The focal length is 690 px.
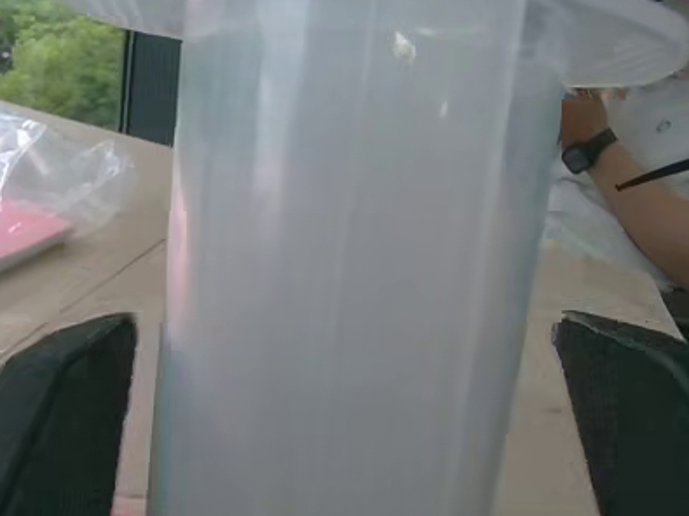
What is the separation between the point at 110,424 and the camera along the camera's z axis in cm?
8.4

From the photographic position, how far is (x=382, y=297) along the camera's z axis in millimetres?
72

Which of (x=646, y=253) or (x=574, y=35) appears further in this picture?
(x=646, y=253)

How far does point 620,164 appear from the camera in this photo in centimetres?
85.7

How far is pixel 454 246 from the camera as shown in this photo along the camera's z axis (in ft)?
0.240

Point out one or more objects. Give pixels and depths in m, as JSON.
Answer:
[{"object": "barrel", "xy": [353, 330], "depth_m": 0.072}]

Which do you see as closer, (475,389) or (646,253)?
(475,389)

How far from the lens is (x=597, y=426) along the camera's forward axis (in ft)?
0.299

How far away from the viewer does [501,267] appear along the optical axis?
0.076 meters

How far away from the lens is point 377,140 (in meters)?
0.070

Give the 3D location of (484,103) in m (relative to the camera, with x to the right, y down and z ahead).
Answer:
(0.014, -0.016, 0.072)

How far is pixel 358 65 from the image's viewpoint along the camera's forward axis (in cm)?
6.9

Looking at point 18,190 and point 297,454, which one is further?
point 18,190

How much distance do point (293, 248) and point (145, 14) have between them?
0.038m

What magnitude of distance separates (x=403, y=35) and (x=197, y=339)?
38mm

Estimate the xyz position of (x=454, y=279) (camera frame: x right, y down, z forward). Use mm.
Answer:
(12, 2, 74)

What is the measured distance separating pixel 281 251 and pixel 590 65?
0.140 ft

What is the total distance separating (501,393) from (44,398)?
5.0 centimetres
